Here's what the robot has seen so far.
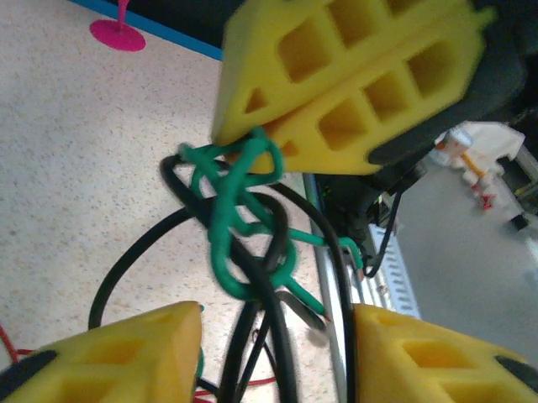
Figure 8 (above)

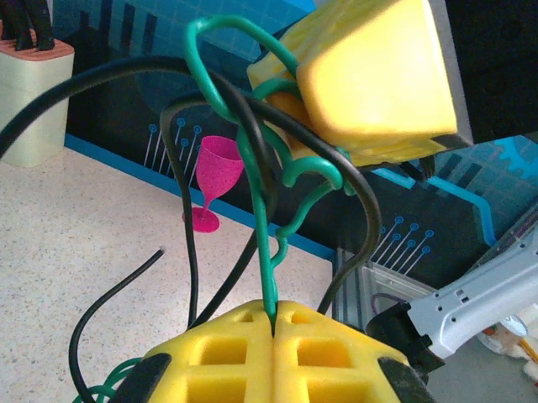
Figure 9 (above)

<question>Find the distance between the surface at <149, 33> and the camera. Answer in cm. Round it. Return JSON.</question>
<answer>{"answer_cm": 60}</answer>
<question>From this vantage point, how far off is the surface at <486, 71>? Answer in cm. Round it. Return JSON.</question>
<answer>{"answer_cm": 11}</answer>
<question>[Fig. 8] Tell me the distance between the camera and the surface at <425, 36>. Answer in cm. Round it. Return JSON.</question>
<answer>{"answer_cm": 7}</answer>
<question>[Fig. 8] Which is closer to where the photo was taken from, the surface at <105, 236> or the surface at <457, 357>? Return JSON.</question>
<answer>{"answer": "surface at <457, 357>"}</answer>
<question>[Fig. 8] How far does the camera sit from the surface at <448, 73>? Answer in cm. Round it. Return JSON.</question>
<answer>{"answer_cm": 7}</answer>
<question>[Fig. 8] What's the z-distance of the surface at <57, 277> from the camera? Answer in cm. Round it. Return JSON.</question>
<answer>{"answer_cm": 25}</answer>
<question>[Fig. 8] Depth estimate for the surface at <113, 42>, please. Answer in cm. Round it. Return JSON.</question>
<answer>{"answer_cm": 46}</answer>
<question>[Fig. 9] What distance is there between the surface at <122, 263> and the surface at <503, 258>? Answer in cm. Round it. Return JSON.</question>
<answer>{"answer_cm": 51}</answer>
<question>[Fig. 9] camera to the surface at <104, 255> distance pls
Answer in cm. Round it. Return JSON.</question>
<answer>{"answer_cm": 50}</answer>
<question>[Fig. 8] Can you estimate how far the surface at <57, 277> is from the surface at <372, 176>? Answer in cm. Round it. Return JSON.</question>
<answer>{"answer_cm": 32}</answer>
